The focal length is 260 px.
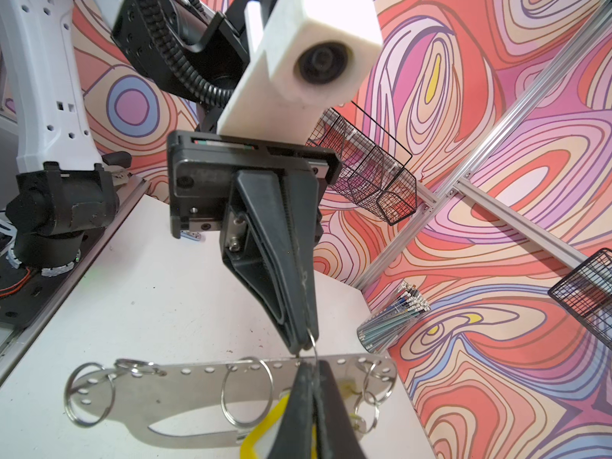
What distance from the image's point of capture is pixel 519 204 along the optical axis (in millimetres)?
641

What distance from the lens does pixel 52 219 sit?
0.954 ft

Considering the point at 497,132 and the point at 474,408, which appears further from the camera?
the point at 497,132

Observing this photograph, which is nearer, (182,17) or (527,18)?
(182,17)

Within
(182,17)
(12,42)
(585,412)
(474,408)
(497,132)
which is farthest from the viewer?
(497,132)

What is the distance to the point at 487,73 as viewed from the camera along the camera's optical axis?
0.658 metres

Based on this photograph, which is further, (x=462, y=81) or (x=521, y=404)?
(x=462, y=81)

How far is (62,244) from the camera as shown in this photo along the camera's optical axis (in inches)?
13.05

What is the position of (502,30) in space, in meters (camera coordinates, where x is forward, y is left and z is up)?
(0.613, -0.474, 0.450)

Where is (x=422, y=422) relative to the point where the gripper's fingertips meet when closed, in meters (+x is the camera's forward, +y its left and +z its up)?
(0.520, -0.282, -0.384)

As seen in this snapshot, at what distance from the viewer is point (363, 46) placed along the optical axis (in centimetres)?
9.4

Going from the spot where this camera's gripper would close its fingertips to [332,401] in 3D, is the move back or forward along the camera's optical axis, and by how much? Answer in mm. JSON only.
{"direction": "back", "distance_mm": 22}

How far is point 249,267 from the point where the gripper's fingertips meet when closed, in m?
0.070

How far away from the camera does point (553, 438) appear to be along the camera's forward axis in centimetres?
44.6

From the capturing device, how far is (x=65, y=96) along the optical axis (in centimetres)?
29.8

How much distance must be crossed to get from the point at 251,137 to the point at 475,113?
79.0 cm

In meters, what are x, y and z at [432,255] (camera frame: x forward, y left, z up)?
(0.779, -0.385, -0.075)

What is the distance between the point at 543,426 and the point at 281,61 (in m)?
0.694

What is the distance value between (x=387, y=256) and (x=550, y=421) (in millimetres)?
518

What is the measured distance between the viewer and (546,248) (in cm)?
53.3

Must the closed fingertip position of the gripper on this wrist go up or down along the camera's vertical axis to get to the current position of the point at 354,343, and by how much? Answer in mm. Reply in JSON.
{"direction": "down", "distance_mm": 222}

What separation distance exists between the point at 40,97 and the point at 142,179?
1.198ft

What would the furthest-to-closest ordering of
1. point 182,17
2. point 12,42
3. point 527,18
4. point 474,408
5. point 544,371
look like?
point 527,18 → point 474,408 → point 544,371 → point 12,42 → point 182,17

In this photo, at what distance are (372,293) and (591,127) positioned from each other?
0.682 meters

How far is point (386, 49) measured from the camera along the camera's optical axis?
1.931ft

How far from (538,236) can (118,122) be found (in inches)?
37.11

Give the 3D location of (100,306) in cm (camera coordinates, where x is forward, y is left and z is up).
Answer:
(36.4, 28.9, -10.2)
